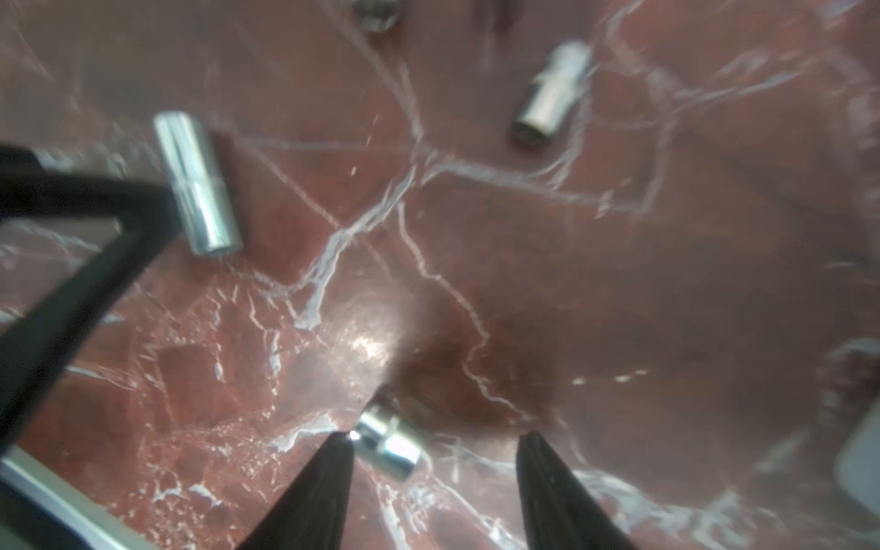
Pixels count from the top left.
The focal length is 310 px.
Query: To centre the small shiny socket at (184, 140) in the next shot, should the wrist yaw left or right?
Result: Left
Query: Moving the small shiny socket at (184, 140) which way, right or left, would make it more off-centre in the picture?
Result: Left
